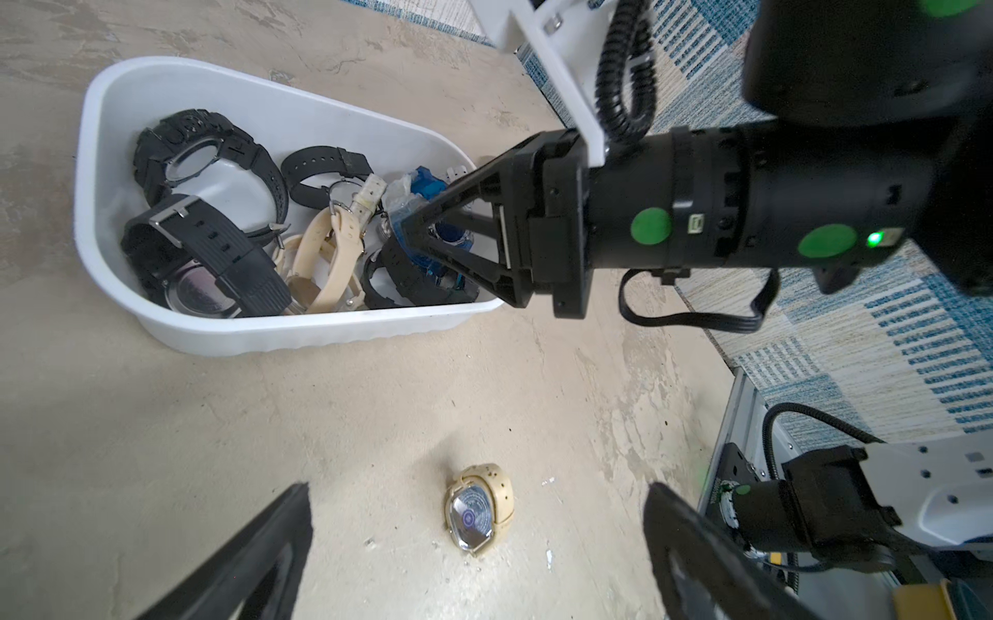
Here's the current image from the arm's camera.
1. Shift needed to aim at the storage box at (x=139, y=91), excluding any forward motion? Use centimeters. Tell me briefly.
17.9 cm left and 9.8 cm up, then it's aligned.
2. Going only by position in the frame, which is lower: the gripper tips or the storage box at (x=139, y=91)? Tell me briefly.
In the frame, the gripper tips appear lower than the storage box at (x=139, y=91).
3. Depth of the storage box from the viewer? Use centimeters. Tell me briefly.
The storage box sits about 18.3 cm away.
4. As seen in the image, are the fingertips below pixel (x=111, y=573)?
No.
